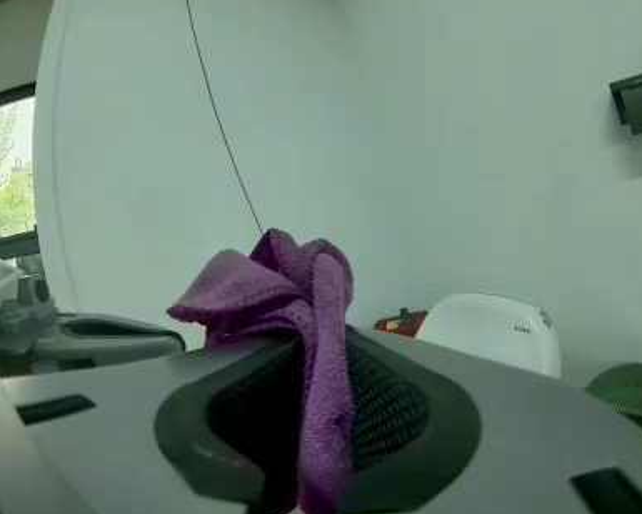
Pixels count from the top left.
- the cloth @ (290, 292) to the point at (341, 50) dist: 148.8 cm.
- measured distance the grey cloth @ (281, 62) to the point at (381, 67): Not in frame.
